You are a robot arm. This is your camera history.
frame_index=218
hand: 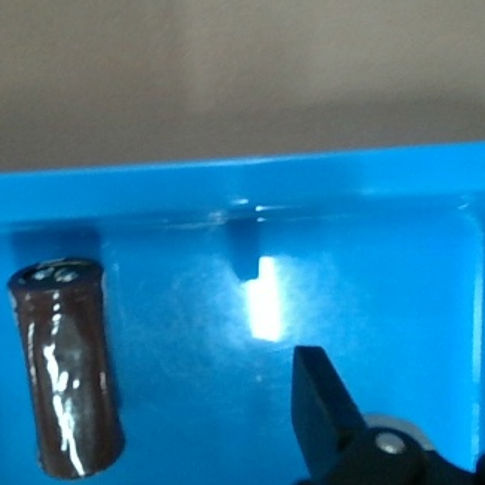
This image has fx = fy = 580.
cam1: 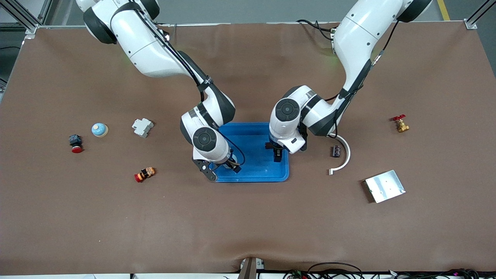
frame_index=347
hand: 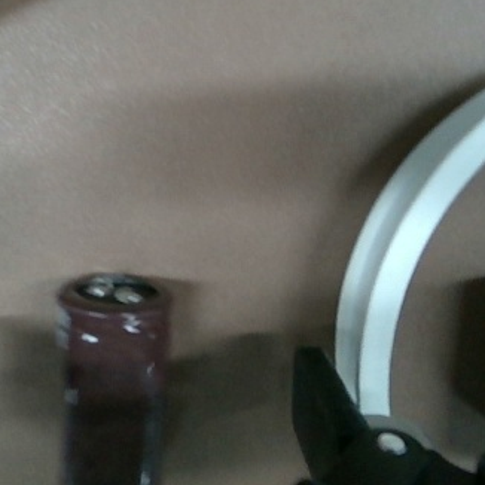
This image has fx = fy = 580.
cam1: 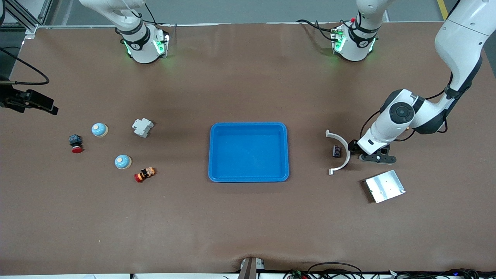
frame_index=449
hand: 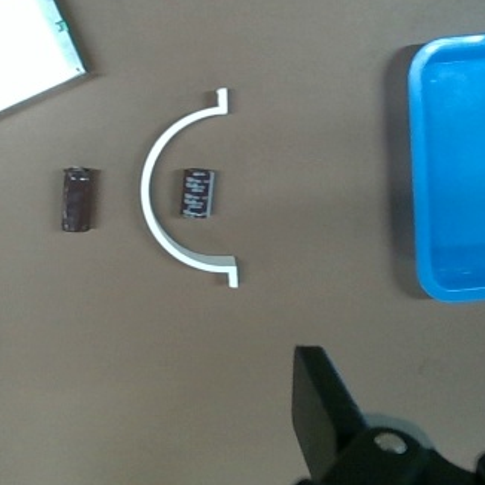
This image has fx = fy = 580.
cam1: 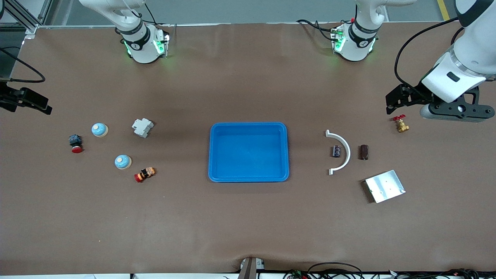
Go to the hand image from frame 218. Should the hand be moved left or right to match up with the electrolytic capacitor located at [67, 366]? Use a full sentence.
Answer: To reach the electrolytic capacitor located at [67, 366], the hand has to go left.
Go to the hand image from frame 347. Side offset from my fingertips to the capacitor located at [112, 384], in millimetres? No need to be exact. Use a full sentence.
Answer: The left-right offset of the capacitor located at [112, 384] with respect to the end effector is 1 millimeter to the left.
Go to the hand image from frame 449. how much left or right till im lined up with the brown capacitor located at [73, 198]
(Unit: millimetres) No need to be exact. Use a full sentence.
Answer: Seen from the wrist camera, the brown capacitor located at [73, 198] is offset from the fingertips by 75 millimeters to the left.
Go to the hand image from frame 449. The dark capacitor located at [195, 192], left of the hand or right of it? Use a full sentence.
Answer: To center on the dark capacitor located at [195, 192], the arm must translate right.
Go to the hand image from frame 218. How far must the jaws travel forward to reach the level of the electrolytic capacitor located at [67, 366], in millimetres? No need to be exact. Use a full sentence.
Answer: For the fingertips to be even with the electrolytic capacitor located at [67, 366], the arm must advance 6 millimeters.
